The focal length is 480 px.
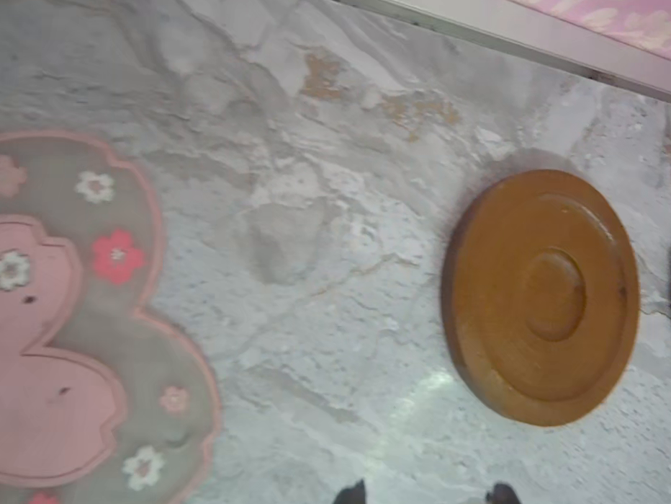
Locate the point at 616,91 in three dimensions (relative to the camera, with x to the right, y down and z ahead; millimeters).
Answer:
(154, -83, 240)

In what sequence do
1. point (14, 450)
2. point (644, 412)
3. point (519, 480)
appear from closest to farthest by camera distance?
point (14, 450)
point (519, 480)
point (644, 412)

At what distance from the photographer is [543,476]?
216 mm

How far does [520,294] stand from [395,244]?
62 millimetres

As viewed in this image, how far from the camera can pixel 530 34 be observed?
0.242m

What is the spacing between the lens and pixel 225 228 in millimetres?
184

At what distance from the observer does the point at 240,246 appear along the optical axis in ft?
0.606

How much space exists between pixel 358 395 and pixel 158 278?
8.3cm

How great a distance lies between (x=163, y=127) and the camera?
180 millimetres

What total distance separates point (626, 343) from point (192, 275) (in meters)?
0.199

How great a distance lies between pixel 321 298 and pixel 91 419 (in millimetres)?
79

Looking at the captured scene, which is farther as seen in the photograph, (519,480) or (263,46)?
(519,480)

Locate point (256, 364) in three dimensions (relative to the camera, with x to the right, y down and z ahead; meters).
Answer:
(-0.026, 0.037, 0.184)

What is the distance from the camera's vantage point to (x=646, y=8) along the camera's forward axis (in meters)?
0.231

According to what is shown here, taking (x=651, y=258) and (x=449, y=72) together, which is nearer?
(x=449, y=72)

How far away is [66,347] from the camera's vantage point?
0.169 metres

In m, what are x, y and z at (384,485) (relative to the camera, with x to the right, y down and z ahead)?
(0.021, 0.086, 0.194)

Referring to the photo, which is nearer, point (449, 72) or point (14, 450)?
point (14, 450)

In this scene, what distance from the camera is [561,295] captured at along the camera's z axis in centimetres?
21.6

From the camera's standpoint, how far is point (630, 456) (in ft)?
0.755

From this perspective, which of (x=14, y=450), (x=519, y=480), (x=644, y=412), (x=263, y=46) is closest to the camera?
(x=14, y=450)

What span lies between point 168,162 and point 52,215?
0.037 metres

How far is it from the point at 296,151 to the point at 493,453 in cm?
14.7
